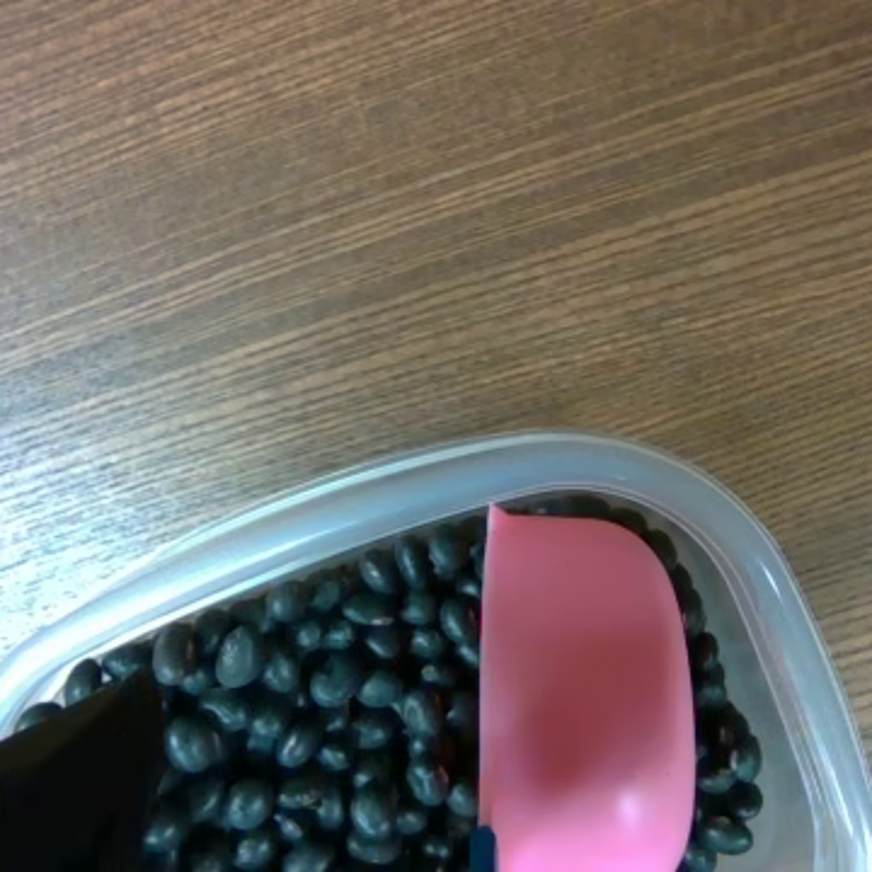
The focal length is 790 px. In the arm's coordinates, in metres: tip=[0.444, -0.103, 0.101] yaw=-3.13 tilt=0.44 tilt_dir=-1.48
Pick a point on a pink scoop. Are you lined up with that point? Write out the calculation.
Pink scoop: pixel (592, 572)
Spot straight below the gripper: (551, 652)
Gap right in the picture ≈ 0.006 m
Gap up in the picture ≈ 0.012 m
Picture right, in the arm's axes = (cos(yaw), sin(yaw)) = (cos(-3.13), sin(-3.13)) = (-1.000, -0.012)
Picture up, in the arm's axes = (-sin(yaw), cos(yaw)) = (0.012, -1.000)
Move = gap right × picture right + gap up × picture up = 0.006 × (-1.000, -0.012) + 0.012 × (0.012, -1.000) = (-0.006, -0.012) m
Goal = tip + move = (0.444, -0.103) + (-0.006, -0.012) = (0.438, -0.115) m
Distance to move = √((-0.006)² + (-0.012)²) = 0.013 m
Lined up (within 0.02 m)? 0.013 < 0.02, so yes
